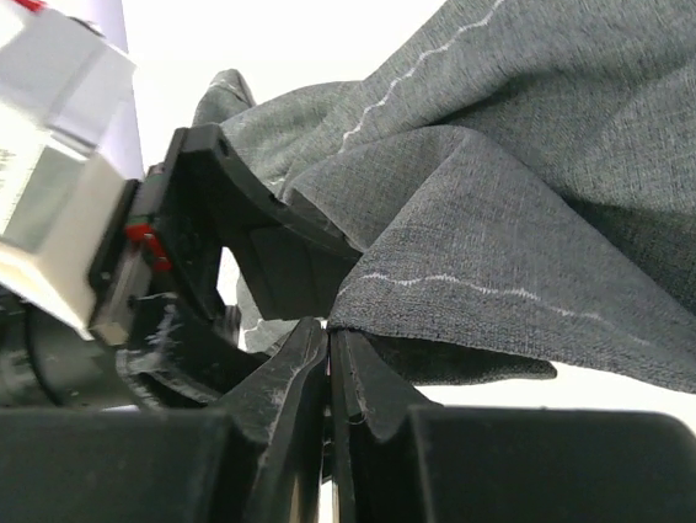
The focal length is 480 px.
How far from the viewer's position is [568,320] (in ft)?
0.460

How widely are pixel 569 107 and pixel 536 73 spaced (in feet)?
0.067

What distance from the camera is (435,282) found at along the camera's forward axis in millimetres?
144

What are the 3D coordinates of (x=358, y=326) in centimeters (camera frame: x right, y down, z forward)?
(0.3, 1.8, 13.2)

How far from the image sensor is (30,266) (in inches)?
4.14

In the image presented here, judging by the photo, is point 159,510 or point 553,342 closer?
point 159,510

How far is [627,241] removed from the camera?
0.644 feet

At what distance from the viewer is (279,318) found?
8.71 inches

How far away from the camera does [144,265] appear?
0.450 ft

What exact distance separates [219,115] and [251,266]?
0.755 feet

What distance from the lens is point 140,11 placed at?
0.526 m

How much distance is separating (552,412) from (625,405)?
0.233m

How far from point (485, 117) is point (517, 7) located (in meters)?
0.048

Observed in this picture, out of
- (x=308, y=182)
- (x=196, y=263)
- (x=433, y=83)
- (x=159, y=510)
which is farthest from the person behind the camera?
(x=308, y=182)

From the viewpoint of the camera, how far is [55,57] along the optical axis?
9.7 centimetres

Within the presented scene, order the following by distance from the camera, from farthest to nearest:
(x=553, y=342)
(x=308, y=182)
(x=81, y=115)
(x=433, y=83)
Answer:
(x=308, y=182)
(x=433, y=83)
(x=553, y=342)
(x=81, y=115)

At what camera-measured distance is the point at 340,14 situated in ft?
0.993

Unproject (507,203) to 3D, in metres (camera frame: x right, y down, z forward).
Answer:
(0.057, -0.020, 0.172)

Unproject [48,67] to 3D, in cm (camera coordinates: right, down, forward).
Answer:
(-6.1, -4.0, 9.5)

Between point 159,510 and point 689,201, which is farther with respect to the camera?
point 689,201

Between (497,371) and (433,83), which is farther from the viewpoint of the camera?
(433,83)

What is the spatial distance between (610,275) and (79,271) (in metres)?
0.162

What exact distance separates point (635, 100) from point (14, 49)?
0.625ft
